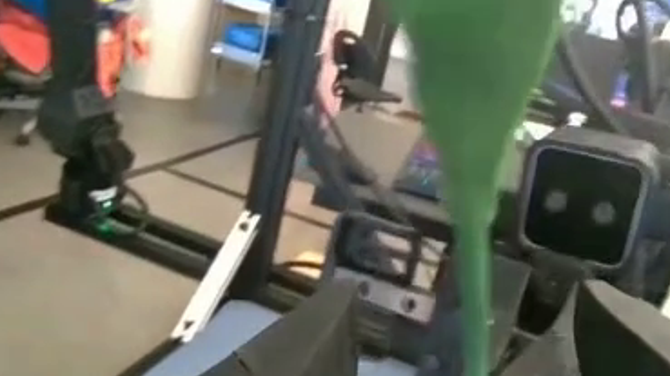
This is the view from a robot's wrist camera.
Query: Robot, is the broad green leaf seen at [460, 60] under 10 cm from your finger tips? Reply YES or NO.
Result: YES.
